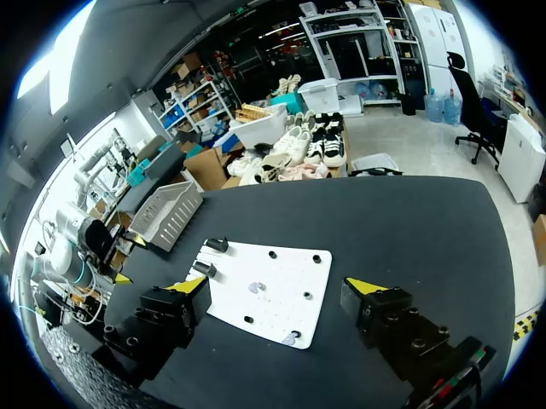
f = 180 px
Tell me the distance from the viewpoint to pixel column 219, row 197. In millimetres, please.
Roughly 548mm

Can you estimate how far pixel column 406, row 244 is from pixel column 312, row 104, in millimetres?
Roughly 1278mm

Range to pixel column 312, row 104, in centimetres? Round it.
Roughly 116cm

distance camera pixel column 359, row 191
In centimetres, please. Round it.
Roughly 34cm

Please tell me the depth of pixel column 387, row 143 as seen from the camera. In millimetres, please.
Roughly 1586mm

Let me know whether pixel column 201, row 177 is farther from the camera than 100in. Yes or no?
No

